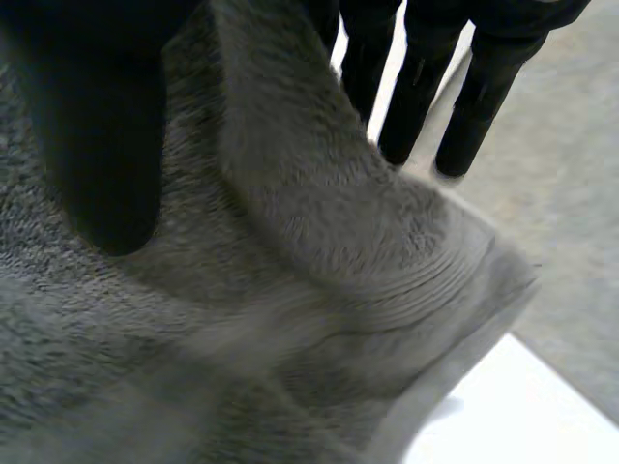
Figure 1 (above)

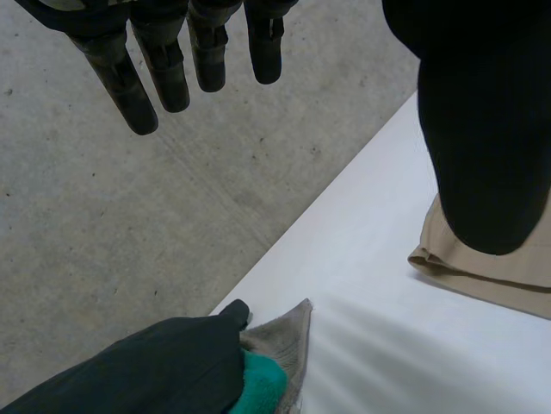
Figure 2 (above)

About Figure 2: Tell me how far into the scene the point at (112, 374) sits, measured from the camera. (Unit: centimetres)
27.4 cm

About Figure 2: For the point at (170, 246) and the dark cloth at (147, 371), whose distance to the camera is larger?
the point at (170, 246)

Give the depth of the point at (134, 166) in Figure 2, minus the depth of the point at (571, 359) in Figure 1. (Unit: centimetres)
11.5 cm

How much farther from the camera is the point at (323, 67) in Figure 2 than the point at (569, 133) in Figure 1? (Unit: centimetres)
17.6 cm

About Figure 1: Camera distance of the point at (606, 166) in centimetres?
50.3 cm

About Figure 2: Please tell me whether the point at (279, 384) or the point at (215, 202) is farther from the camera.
the point at (215, 202)

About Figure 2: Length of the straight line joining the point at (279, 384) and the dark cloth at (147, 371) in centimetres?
11.2 cm

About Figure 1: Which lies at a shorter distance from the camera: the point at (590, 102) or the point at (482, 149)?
the point at (590, 102)

